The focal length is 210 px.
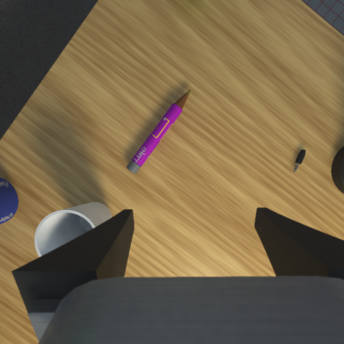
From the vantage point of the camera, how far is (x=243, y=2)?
0.304 metres

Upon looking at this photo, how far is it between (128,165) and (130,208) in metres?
0.068

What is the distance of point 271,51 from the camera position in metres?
0.310

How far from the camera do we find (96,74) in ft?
1.016

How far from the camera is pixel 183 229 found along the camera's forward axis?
12.92 inches

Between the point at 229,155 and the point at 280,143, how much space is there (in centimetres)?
8.0

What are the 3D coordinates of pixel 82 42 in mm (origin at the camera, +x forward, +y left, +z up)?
(306, 132, 190)

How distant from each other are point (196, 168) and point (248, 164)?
0.081m

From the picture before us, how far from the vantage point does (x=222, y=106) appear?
315mm

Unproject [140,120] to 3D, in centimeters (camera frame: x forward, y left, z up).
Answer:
(31.5, 4.8, 7.8)

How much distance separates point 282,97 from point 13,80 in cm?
77.9

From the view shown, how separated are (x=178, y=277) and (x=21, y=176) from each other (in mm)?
347

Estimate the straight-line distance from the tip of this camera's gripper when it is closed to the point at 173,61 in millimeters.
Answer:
259

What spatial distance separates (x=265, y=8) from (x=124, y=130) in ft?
0.892

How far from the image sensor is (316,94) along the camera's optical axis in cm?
31.5

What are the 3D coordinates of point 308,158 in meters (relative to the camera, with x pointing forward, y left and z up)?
(0.322, -0.209, 0.020)

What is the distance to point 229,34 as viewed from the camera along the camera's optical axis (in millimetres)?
307

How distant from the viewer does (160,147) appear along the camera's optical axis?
0.318 metres

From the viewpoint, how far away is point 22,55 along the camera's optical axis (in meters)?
0.637
